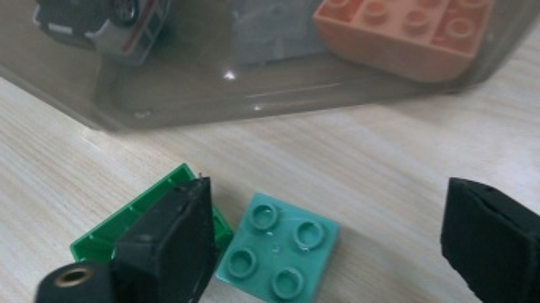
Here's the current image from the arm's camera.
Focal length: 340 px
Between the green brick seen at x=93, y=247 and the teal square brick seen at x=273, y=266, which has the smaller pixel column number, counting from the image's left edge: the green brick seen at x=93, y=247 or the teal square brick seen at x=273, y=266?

The green brick

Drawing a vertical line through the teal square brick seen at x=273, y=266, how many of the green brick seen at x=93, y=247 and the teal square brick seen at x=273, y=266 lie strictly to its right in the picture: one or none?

None

